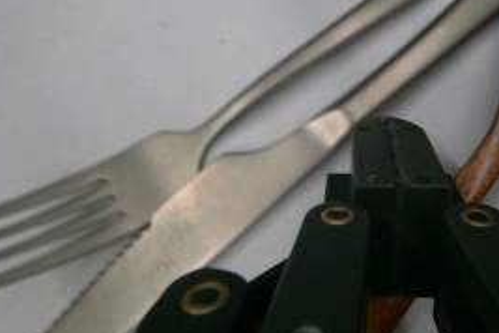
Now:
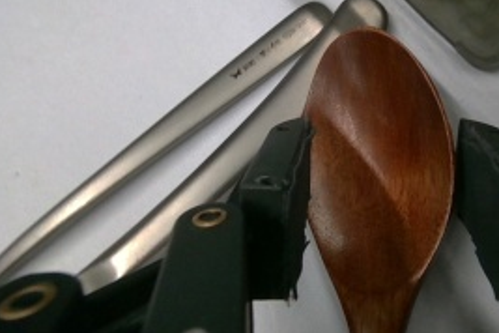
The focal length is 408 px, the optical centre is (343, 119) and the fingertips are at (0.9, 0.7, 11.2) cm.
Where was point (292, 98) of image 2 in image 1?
out of view
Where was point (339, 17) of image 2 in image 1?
out of view
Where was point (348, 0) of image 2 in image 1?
out of view
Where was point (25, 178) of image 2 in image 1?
[233, 44]
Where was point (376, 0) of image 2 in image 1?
out of view
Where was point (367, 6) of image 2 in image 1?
out of view
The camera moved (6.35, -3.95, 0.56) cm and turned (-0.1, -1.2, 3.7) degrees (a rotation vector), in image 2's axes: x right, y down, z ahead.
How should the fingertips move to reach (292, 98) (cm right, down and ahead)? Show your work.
In image 1: out of view, so can't triangulate
Estimated depth ≈ 11.3 cm
Right of the camera = (x − centre x) × depth / focal length = (292 − 343) × 11.3 / 408 = -1.4 cm
Down from the camera = (y − centre y) × depth / focal length = (98 − 119) × 11.3 / 408 = -0.6 cm
From the fingertips = (right, down, depth) − fingertips = (-1.4, -0.6, 11.3) − (0.9, 0.7, 11.2) = (-2.3, -1.3, 0.1) cm
Between the fingers? maybe
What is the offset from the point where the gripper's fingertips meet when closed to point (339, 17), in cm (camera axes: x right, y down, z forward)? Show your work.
In image 1: out of view, so can't triangulate
Estimated depth ≈ 12.6 cm
Right of the camera = (x − centre x) × depth / focal length = (339 − 343) × 12.6 / 408 = -0.1 cm
Down from the camera = (y − centre y) × depth / focal length = (17 − 119) × 12.6 / 408 = -3.1 cm
From the fingertips = (right, down, depth) − fingertips = (-0.1, -3.1, 12.6) − (0.9, 0.7, 11.2) = (-1.0, -3.8, 1.4) cm
Between the fingers? no
